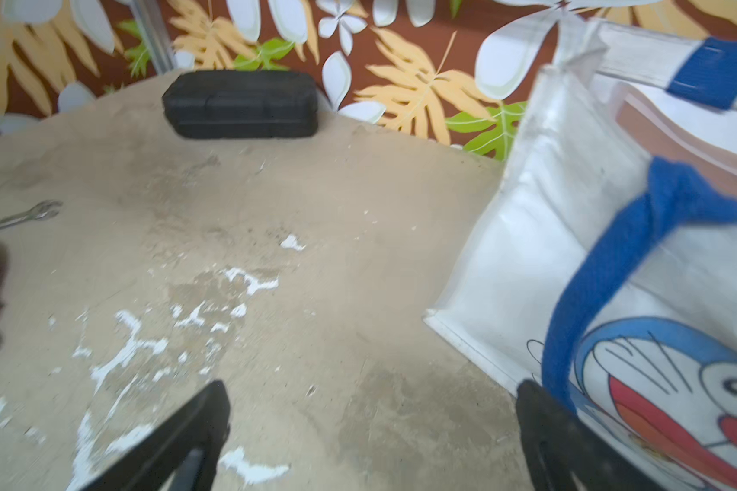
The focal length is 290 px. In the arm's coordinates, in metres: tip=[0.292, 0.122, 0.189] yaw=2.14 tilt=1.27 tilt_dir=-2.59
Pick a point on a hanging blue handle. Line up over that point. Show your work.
Hanging blue handle: at (608, 286)
Where the gripper would land: (360, 486)
Offset right in the image: about 0.102 m
Offset up in the image: about 0.042 m
Image right, in the arm's axes = (cos(yaw), sin(yaw)) = (cos(2.14), sin(2.14)) = (-0.539, 0.842)
Image up, in the arm's axes = (-sin(yaw), cos(yaw)) = (-0.842, -0.539)
Move = offset right * image right + offset up * image up = 0.102 * (-0.539, 0.842) + 0.042 * (-0.842, -0.539) = (-0.090, 0.063) m
Target = tip + move = (0.292, 0.122) + (-0.090, 0.063) = (0.202, 0.185) m
Length of the move = sqrt((-0.090)^2 + 0.063^2) = 0.110 m
Lined up before the move (within 0.02 m)? 0.110 >= 0.02, so no
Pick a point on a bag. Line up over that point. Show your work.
Bag: at (540, 263)
Where the gripper would land: (360, 486)
Offset right in the image: about 0.107 m
Offset up in the image: about 0.086 m
Image right, in the arm's axes = (cos(yaw), sin(yaw)) = (cos(2.14), sin(2.14)) = (-0.539, 0.842)
Image up, in the arm's axes = (-sin(yaw), cos(yaw)) = (-0.842, -0.539)
Move = offset right * image right + offset up * image up = 0.107 * (-0.539, 0.842) + 0.086 * (-0.842, -0.539) = (-0.130, 0.044) m
Target = tip + move = (0.292, 0.122) + (-0.130, 0.044) = (0.162, 0.166) m
Length of the move = sqrt((-0.130)^2 + 0.044^2) = 0.137 m
Lined up before the move (within 0.02 m)? 0.137 >= 0.02, so no
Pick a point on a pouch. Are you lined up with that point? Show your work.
Pouch: at (699, 151)
Where the gripper would land: (360, 486)
Offset right in the image: about 0.244 m
Offset up in the image: about 0.164 m
Image right, in the arm's axes = (cos(yaw), sin(yaw)) = (cos(2.14), sin(2.14)) = (-0.539, 0.842)
Image up, in the arm's axes = (-sin(yaw), cos(yaw)) = (-0.842, -0.539)
Move = offset right * image right + offset up * image up = 0.244 * (-0.539, 0.842) + 0.164 * (-0.842, -0.539) = (-0.270, 0.117) m
Target = tip + move = (0.292, 0.122) + (-0.270, 0.117) = (0.022, 0.239) m
Length of the move = sqrt((-0.270)^2 + 0.117^2) = 0.294 m
Lined up (within 0.02 m)? 0.294 >= 0.02, so no
